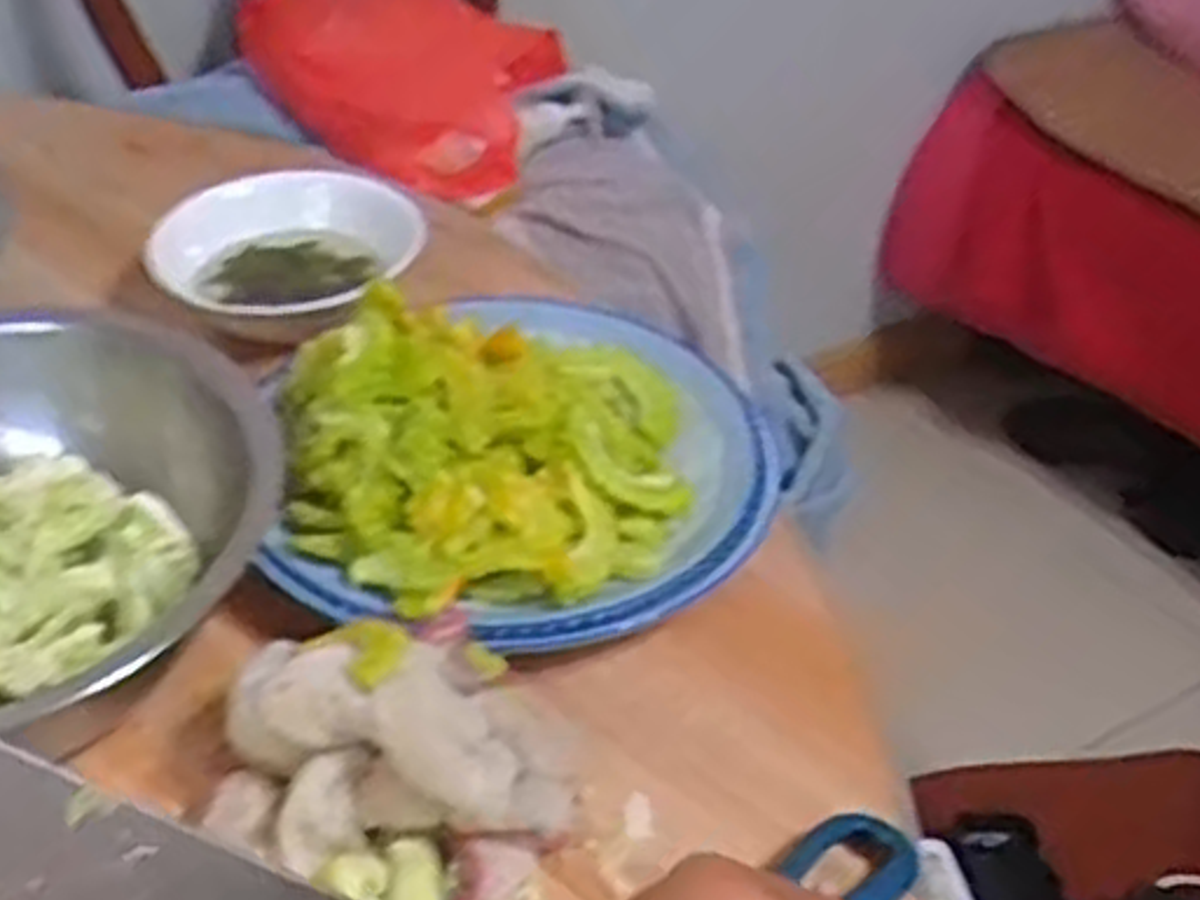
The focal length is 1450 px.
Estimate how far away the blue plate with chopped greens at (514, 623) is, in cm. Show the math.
Endpoints: (290, 473), (785, 473)
Actual span ~ 22.1 cm
Apparent span = 785 - 290 = 495 px
Distance from the camera = focal length * actual span / apparent span = 1450 * 22.1 / 495 = 64.7 cm
